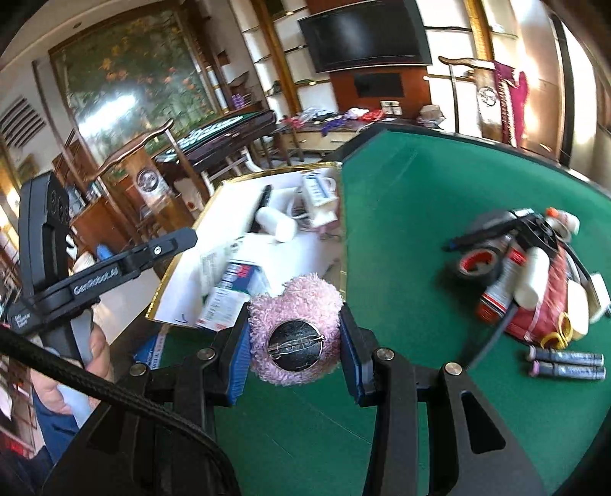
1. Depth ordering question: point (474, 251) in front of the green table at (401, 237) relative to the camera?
yes
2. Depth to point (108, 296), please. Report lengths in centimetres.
177.3 cm
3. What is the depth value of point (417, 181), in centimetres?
37.1 cm
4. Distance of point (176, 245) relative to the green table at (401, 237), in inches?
10.4 in
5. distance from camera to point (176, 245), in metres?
0.175 m
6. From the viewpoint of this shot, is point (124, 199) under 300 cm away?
yes
